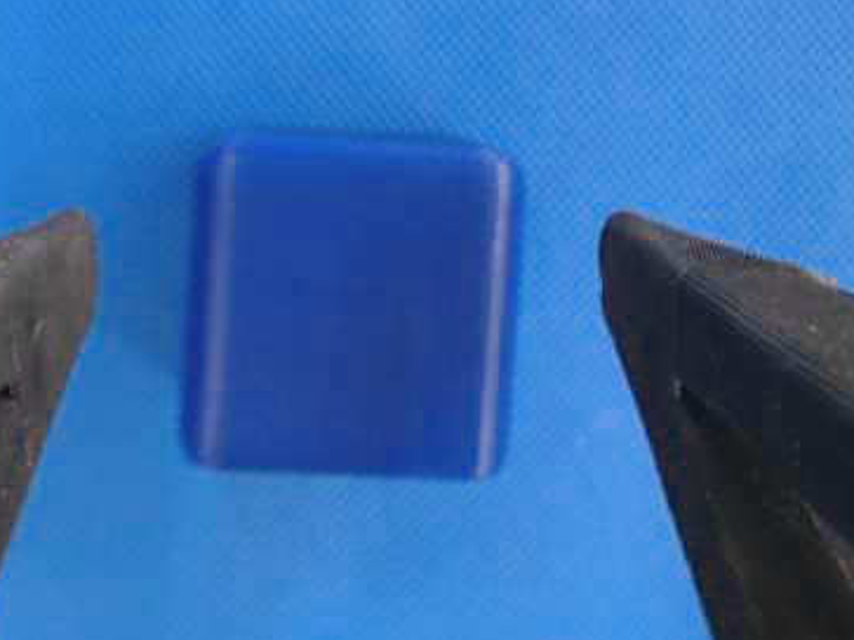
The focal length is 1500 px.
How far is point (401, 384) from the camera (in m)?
0.176
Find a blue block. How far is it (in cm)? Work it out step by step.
Location: (356, 260)
Edge pixels: (344, 470), (360, 139)
Size in pixels = √((360 - 344)² + (470 - 139)²) = 331 px
Physical size ≈ 3.9 cm
Distance = focal length · physical size / size in pixels = 1500 · 3.9 / 331 = 17.7 cm
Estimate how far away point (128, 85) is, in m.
0.210
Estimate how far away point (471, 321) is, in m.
0.176
